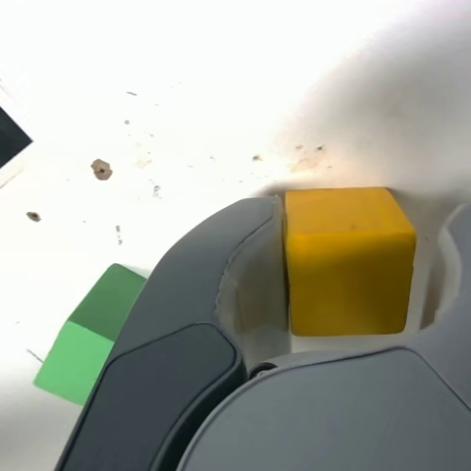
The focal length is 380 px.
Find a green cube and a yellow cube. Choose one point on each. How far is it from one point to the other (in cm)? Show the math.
Green cube: pixel (88, 334), depth ≈ 13.5 cm
Yellow cube: pixel (348, 260), depth ≈ 11.5 cm
Offset in the image plane ≈ 9.3 cm
Depth offset = 13.5 - 11.5 = 2.0 cm
Straight-line distance = √(offset in the image plane² + depth offset²) = √(9.3² + 2.0²) = 9.5 cm
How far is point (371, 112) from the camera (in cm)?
13.8
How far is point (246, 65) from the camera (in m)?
0.13
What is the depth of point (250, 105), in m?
0.14
